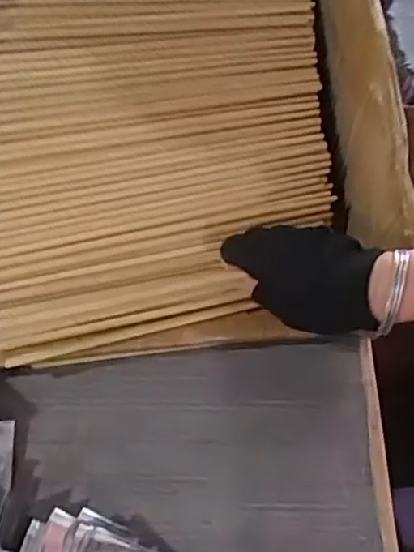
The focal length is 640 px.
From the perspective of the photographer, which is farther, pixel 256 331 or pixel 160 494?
pixel 256 331

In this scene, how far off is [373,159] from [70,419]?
0.324 m

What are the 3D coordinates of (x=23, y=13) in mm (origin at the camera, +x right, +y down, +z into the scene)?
(-155, -224, 562)

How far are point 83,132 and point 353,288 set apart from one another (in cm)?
25.8

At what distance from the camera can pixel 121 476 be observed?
0.488m

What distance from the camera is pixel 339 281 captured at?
17.64 inches

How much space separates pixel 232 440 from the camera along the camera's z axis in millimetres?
505

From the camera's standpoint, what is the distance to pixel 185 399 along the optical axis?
526mm

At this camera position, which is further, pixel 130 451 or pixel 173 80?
pixel 173 80

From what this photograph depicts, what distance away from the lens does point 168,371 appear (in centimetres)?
54.1

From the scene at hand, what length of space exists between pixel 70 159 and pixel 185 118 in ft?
0.339

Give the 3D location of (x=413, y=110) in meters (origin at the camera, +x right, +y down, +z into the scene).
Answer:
(0.217, -0.173, 0.662)

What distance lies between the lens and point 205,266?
0.542 m

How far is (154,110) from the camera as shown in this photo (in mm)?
548

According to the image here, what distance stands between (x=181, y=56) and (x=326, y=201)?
7.06 inches

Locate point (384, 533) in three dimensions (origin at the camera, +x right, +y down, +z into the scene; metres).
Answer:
(0.132, 0.192, 0.466)

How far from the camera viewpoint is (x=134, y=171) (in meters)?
0.539

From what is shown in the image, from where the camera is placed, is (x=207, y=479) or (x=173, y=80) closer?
(x=207, y=479)

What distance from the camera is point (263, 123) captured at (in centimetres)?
55.8

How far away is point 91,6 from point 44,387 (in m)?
0.329

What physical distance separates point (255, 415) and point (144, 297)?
133 mm
